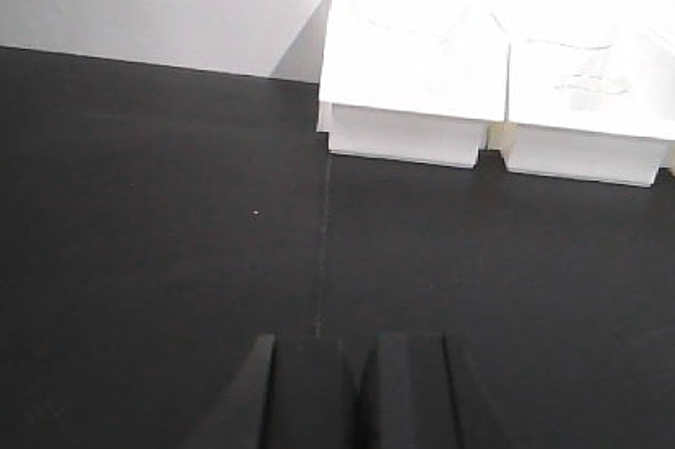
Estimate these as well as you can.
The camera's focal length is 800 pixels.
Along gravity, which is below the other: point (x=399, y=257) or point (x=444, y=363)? It's point (x=399, y=257).
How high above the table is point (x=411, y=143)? Its height is 0.7 in.
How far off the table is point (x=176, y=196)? Its height is 0.0 in.
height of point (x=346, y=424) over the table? It's 7.5 in up.
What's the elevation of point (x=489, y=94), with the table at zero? Its height is 2.7 in.
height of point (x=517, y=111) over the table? It's 2.4 in up.
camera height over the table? It's 10.0 in up.
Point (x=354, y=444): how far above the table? It's 7.5 in up.
